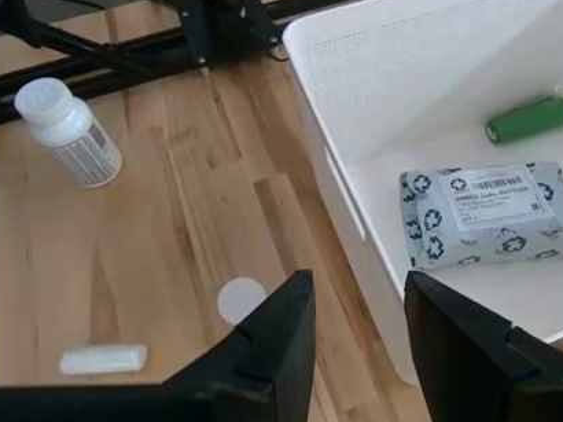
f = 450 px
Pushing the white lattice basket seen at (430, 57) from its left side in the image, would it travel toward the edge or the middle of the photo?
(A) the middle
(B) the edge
(B)
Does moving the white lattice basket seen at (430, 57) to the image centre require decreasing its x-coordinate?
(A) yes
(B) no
(A)
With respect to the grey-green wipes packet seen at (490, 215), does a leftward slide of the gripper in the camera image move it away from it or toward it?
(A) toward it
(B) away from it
(B)
